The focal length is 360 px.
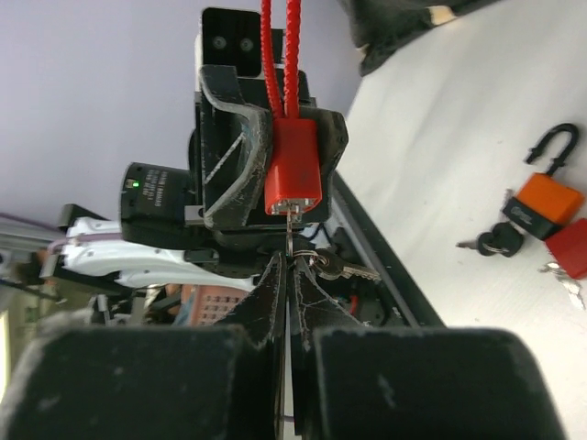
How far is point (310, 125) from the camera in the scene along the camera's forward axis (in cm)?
12.8

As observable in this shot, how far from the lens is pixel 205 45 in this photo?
23.0 centimetres

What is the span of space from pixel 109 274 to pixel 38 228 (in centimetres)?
39.8

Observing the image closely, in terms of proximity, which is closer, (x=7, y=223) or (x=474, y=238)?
(x=474, y=238)

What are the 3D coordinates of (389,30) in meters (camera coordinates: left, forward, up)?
(-0.140, 0.517, 0.277)

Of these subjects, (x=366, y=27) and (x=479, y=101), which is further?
(x=366, y=27)

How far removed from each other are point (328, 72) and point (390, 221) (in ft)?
1.107

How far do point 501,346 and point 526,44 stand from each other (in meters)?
0.401

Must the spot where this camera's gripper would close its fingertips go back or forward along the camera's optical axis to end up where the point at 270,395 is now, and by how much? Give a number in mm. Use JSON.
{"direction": "back", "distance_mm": 94}

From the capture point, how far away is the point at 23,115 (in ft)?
1.978

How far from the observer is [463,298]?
1.151 feet

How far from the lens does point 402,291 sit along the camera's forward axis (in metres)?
0.442

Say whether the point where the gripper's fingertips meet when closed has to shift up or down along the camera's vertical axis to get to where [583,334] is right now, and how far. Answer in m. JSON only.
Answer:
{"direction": "down", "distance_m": 0.063}

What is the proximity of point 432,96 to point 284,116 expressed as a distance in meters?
0.378

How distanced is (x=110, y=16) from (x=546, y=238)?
0.643 m

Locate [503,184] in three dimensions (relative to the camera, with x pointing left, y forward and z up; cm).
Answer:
(-19.6, 33.1, 3.4)

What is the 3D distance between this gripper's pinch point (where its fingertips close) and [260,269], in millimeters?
186

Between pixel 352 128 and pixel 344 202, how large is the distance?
134 mm

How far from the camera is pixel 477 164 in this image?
0.363 meters

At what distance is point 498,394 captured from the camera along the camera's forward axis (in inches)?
1.22

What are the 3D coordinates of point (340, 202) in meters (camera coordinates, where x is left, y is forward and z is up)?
(-0.084, 0.635, 0.034)

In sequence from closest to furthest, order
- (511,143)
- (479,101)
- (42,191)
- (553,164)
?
(553,164), (511,143), (479,101), (42,191)

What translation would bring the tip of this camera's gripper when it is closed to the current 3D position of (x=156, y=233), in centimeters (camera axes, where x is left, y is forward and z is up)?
(10.3, 12.5, 0.7)

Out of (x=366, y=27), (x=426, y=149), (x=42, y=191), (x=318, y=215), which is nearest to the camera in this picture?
(x=318, y=215)

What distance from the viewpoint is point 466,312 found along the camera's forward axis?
34.5 centimetres

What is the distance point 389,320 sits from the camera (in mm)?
443

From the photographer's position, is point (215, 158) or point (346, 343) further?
point (215, 158)
